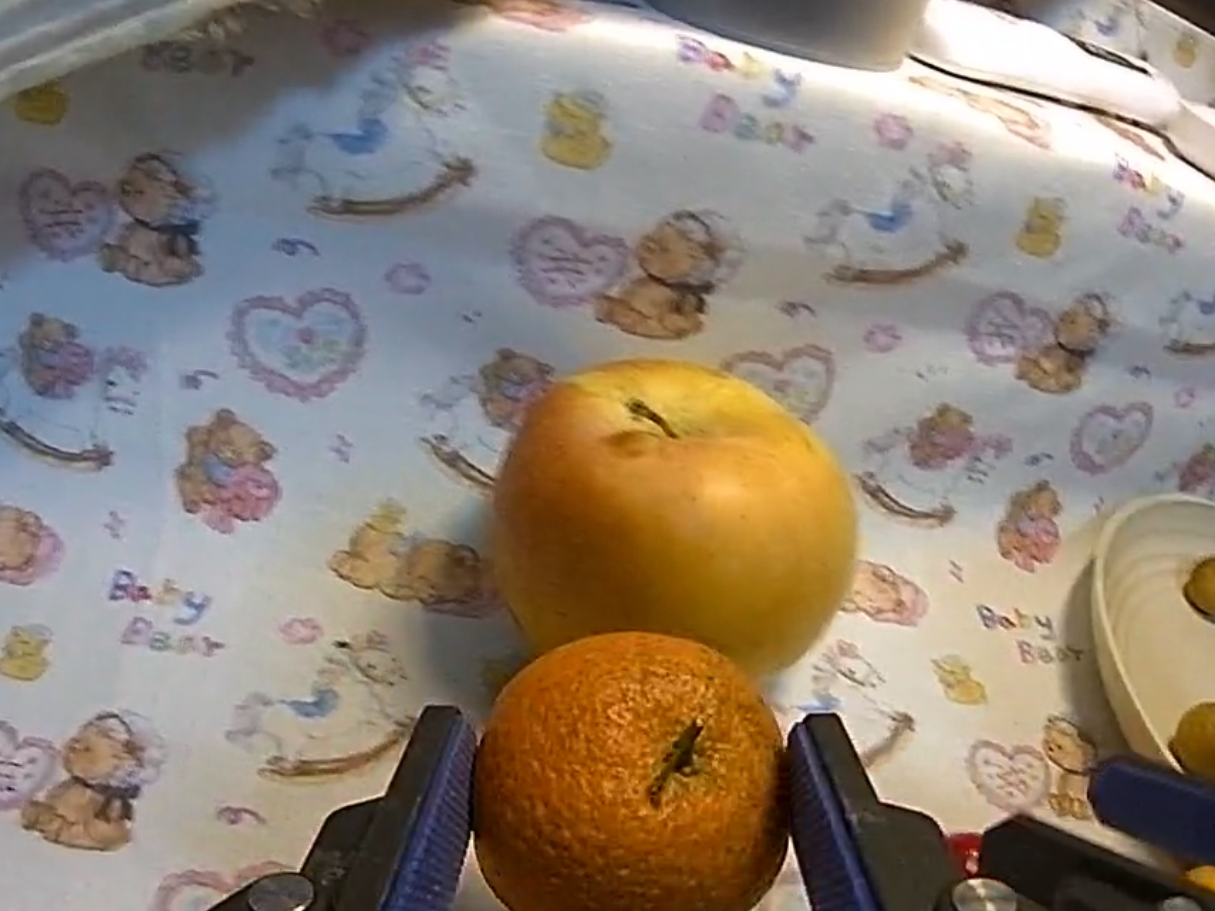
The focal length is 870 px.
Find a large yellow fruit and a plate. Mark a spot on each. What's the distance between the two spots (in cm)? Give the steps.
Large yellow fruit: pixel (662, 498), depth ≈ 17.4 cm
Plate: pixel (1160, 651), depth ≈ 26.2 cm
Offset in the image plane ≈ 18.8 cm
Depth offset = 26.2 − 17.4 = 8.8 cm
Total distance = √(offset in the image plane² + depth offset²) = √(18.8² + 8.8²) = 20.8 cm
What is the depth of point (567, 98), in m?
0.182
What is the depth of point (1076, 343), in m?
0.246
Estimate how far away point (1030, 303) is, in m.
0.235
